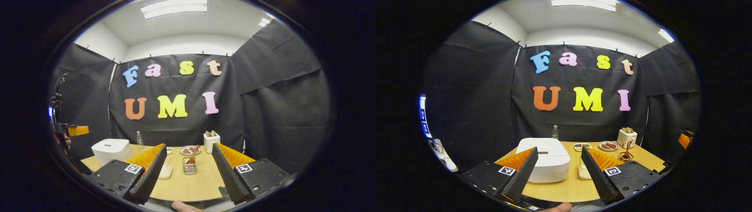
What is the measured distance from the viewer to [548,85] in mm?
1021

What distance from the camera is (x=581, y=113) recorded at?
1.006m

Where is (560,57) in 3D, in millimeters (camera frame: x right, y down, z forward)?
(-38, -690, 1008)

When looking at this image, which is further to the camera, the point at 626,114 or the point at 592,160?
the point at 626,114

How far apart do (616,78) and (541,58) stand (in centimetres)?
97.1

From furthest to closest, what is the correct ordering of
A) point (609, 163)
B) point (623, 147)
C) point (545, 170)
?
point (623, 147), point (545, 170), point (609, 163)

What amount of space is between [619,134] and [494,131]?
123.6 centimetres

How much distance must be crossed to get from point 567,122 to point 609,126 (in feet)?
1.627

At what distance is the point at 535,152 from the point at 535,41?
192.2 centimetres

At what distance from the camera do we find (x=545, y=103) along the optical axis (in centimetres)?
101.3

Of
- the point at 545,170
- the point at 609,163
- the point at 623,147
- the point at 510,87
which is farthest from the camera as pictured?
the point at 510,87

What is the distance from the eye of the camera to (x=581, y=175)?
340 millimetres

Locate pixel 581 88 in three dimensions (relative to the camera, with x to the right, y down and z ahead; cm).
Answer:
(19.6, -23.0, 101.7)

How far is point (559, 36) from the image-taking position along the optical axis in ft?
4.070

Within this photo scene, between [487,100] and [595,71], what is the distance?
120.2cm

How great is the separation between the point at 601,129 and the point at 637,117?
1.766 ft

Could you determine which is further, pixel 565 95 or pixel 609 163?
pixel 565 95

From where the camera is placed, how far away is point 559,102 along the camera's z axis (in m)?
1.015

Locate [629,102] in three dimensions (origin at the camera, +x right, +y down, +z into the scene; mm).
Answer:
(830, -61, 959)

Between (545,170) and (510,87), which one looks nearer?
(545,170)

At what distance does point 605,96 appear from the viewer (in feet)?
3.283

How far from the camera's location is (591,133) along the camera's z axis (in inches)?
38.69

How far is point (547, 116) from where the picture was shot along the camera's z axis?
1.004 meters
